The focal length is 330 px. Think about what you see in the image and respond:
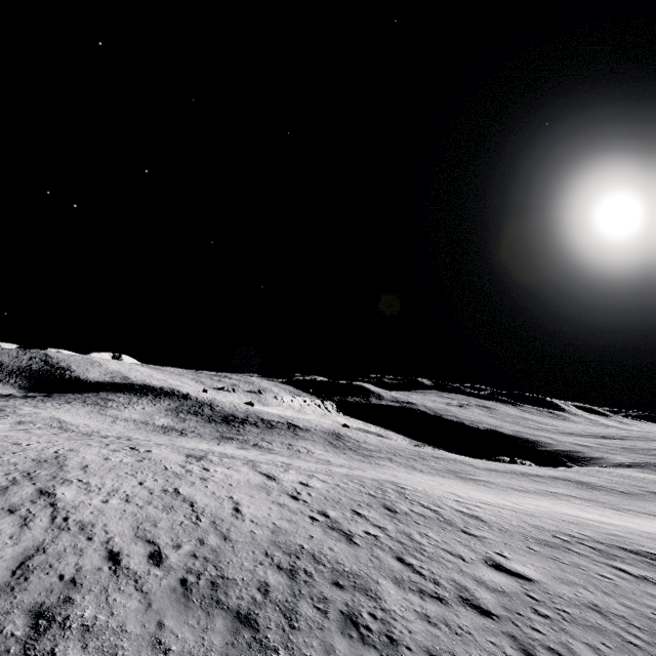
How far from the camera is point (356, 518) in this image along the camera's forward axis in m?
13.8

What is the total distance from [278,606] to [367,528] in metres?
5.85

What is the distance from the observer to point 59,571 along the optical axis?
787 centimetres

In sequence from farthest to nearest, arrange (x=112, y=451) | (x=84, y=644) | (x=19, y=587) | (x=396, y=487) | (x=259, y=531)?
(x=396, y=487)
(x=112, y=451)
(x=259, y=531)
(x=19, y=587)
(x=84, y=644)

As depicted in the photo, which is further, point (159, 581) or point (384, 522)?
point (384, 522)

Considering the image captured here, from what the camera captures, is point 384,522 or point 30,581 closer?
point 30,581

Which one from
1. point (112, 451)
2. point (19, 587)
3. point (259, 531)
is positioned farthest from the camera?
point (112, 451)

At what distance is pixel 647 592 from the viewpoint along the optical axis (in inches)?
433

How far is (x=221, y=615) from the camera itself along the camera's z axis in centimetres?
730

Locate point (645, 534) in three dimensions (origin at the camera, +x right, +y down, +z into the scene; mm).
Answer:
(18845, 12269, 19484)

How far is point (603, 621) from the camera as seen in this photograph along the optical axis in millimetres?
9039

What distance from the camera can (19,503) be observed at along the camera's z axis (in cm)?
1050

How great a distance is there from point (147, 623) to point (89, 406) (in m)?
64.0

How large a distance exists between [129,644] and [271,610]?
2890 mm

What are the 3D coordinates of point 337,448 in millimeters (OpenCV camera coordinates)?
(1561, 19312, 52594)

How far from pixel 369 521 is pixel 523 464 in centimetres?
7170

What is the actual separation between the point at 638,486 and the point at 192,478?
65438mm

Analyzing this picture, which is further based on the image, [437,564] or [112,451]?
[112,451]

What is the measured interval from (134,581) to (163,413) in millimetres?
63287

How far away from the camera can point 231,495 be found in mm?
14086

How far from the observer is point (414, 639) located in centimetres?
744

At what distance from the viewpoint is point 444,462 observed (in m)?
51.3

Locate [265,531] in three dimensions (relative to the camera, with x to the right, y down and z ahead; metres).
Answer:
(-2.13, 6.98, 11.25)
